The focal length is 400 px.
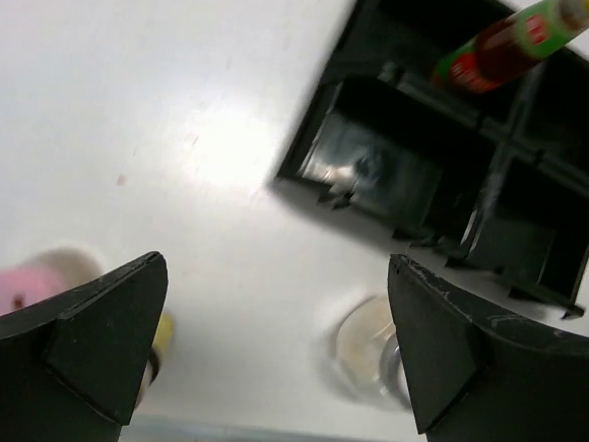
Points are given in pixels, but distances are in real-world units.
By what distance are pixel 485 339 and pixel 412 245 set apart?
12.95 inches

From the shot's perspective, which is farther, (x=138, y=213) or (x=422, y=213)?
(x=422, y=213)

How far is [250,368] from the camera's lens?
1.270 feet

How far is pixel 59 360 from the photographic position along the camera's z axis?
0.269ft

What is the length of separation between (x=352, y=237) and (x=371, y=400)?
17.1 cm

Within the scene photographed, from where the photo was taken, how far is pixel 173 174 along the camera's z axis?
374 mm

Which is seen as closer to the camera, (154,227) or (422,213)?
(154,227)

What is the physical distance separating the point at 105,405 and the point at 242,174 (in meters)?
0.303

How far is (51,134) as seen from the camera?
1.150 ft

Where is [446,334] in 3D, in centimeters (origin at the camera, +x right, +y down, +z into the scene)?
(3.5, 2.6, 9.2)

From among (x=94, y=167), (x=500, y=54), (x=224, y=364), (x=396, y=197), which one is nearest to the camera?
(x=500, y=54)

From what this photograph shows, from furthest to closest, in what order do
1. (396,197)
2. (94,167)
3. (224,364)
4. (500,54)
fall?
(396,197) > (224,364) > (94,167) > (500,54)

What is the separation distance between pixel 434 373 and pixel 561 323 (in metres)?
0.475

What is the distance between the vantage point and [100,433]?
0.100 m

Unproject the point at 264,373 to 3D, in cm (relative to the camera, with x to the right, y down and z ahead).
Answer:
(-2.9, 14.9, 39.0)

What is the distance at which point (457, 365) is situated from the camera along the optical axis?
0.282 ft

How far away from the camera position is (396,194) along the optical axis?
0.425 metres

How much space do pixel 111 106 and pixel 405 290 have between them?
33.8 centimetres

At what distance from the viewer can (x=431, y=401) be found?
10.3cm

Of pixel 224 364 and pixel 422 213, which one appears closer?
pixel 224 364

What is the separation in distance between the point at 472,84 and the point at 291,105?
0.174m

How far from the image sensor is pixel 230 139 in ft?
1.272

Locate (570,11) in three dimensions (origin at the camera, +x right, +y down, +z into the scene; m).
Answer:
(0.195, -0.148, 0.279)
